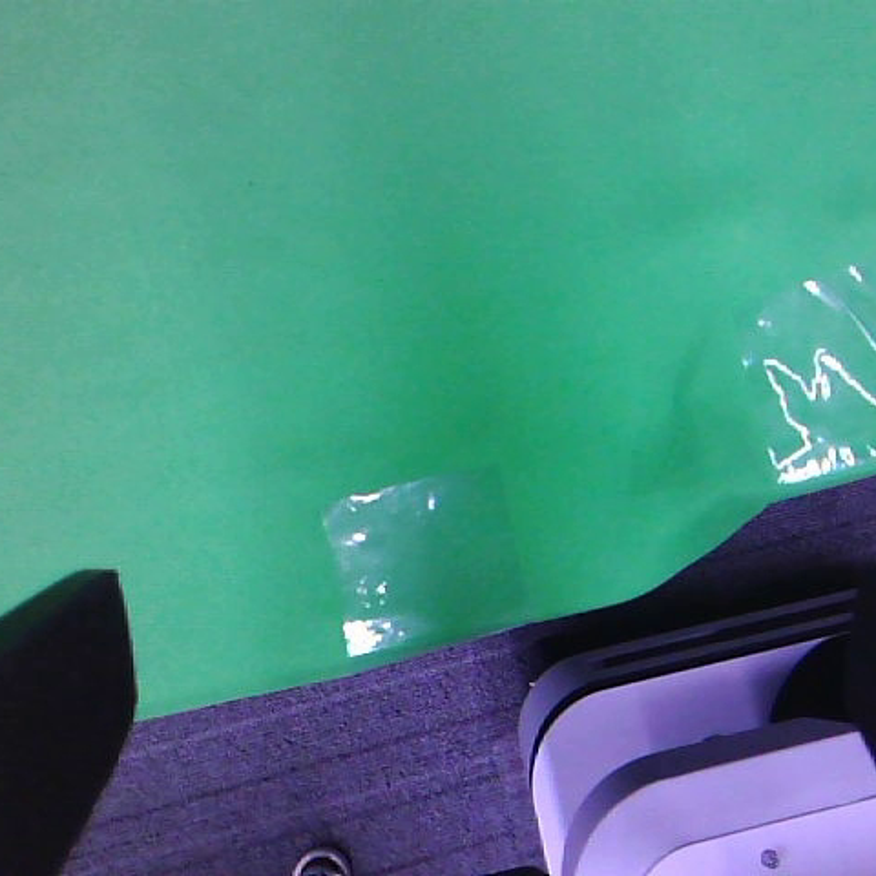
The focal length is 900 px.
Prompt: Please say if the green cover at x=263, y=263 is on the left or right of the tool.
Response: Left.

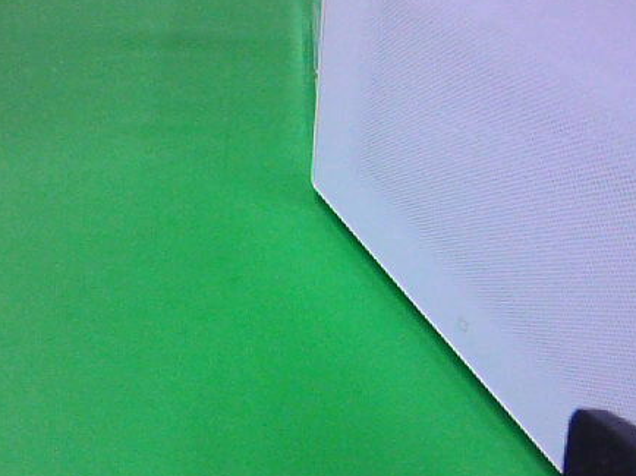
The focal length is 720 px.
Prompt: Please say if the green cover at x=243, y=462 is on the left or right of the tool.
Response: Left.

